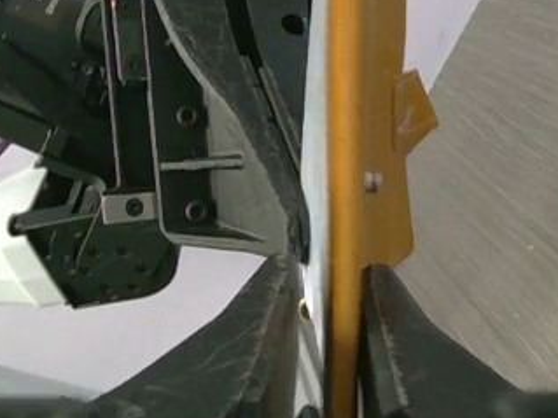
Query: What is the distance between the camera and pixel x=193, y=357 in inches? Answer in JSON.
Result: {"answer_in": 3.7}
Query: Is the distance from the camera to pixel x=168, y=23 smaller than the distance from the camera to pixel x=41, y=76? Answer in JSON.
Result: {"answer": true}
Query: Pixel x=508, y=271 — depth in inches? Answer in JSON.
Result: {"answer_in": 19.2}
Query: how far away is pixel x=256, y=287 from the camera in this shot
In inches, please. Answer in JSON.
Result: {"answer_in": 4.9}
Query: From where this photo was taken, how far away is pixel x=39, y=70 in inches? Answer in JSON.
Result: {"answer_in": 12.2}
